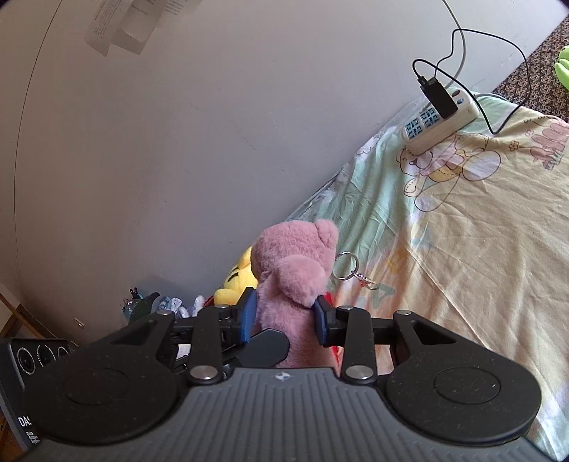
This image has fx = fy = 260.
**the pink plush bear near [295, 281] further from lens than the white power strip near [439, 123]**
No.

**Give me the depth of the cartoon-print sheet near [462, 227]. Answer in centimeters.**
26.7

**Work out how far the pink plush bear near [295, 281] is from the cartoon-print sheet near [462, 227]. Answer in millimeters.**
253

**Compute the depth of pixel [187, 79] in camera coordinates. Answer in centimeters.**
60.5

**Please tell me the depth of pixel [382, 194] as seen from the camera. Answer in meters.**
0.454

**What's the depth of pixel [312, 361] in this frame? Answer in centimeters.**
11.7

